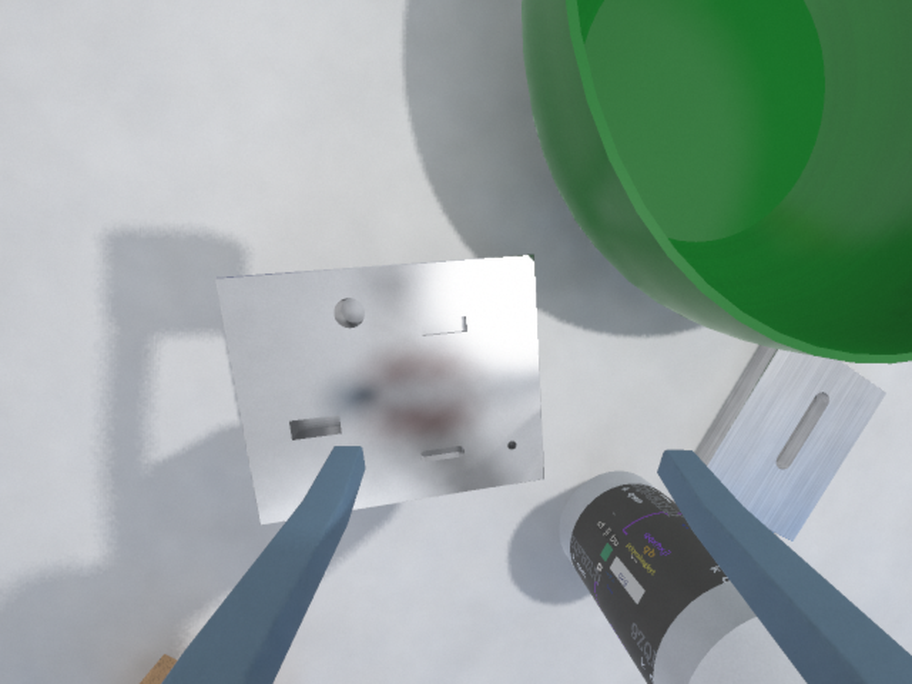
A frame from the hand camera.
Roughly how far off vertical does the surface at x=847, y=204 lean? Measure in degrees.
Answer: 44
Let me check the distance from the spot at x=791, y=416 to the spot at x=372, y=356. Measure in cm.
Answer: 25.4
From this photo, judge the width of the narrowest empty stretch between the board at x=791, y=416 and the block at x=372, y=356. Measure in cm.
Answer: 10.9
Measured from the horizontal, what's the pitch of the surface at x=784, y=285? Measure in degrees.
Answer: 51
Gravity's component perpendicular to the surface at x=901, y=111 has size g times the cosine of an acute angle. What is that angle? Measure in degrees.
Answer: 46
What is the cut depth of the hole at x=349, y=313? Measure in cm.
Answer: 2.1
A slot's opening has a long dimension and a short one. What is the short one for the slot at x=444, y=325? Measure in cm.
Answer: 0.7
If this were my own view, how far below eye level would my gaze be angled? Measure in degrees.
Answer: 78
